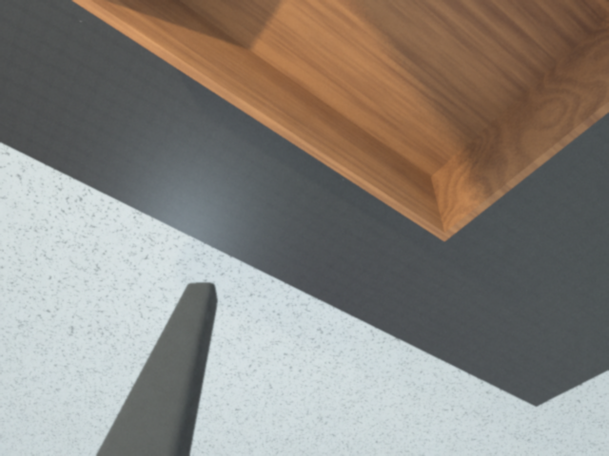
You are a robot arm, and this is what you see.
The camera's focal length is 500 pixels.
Question: How much distance separates the camera from the surface at <196, 141>? Answer in centimeters. Answer in JSON.
Answer: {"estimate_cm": 42.3}

Question: Pick the farther one: the surface at <107, 396> or the surface at <402, 141>. Answer in JSON.
Answer: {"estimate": "surface at <107, 396>"}

Question: How much distance lies between the surface at <107, 396> and the surface at <284, 314>, point to point? Answer in centimeters. Answer in JSON.
Answer: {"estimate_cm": 98.9}

Question: Determine whether the surface at <436, 68> is located at a distance greater than 80 cm from the camera. Answer in JSON.
Answer: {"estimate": false}

Question: Work out how far the surface at <582, 23> is from the camera's viewpoint. Answer in centimeters. Answer in JSON.
Answer: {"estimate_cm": 34.4}

Question: The surface at <284, 314>: less than 70 cm from camera? Answer in JSON.
Answer: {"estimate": false}

Question: Camera distance of the surface at <122, 274>? Answer in centimeters. Answer in JSON.
Answer: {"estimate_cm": 167.7}

